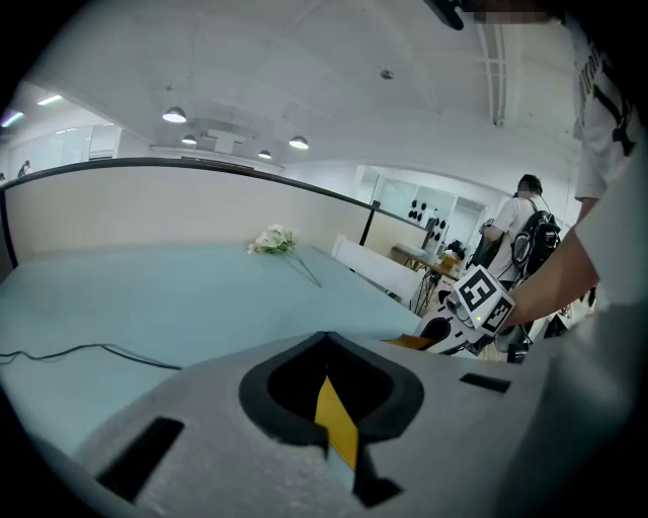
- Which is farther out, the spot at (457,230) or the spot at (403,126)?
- The spot at (457,230)
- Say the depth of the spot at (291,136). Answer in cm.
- About 439 cm
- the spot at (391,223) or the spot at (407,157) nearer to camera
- The spot at (391,223)
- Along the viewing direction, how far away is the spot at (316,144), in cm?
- About 422 cm
